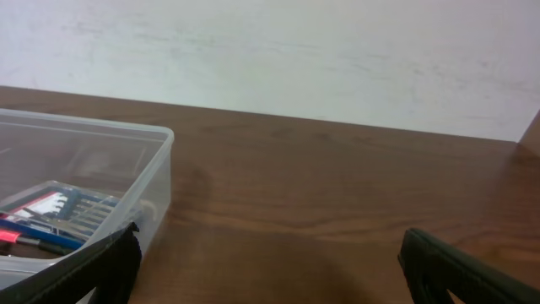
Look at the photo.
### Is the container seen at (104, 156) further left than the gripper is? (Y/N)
Y

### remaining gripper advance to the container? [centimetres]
approximately 22.8 cm

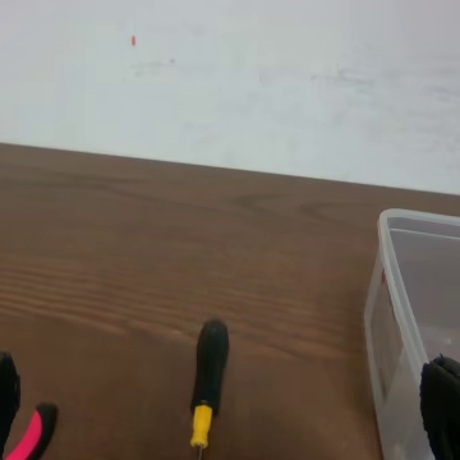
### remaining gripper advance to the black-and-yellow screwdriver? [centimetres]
approximately 18.0 cm

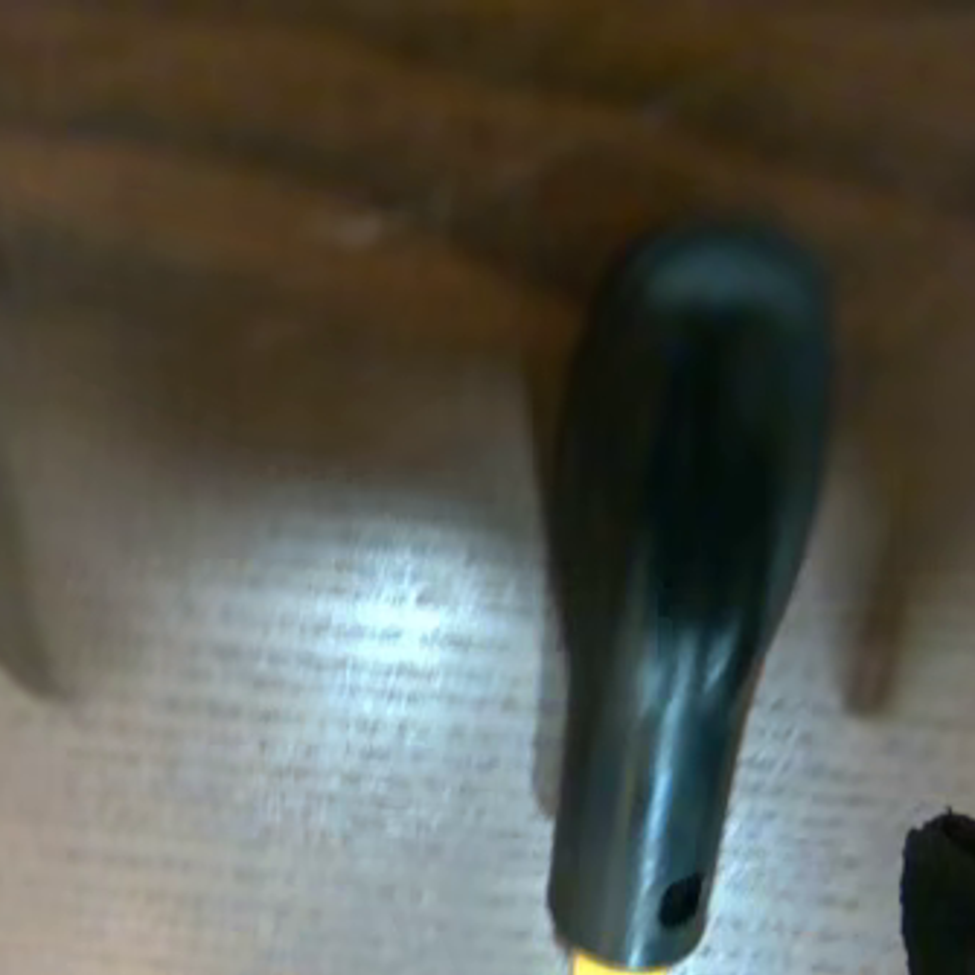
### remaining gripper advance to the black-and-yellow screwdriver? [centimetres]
approximately 0.5 cm

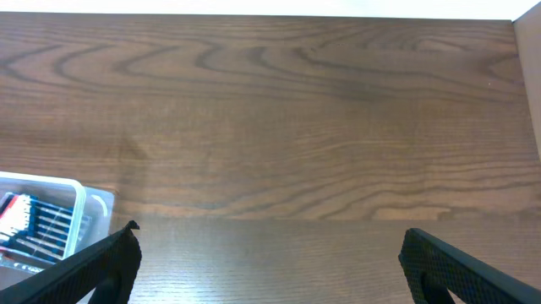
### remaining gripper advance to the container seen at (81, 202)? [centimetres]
approximately 19.6 cm

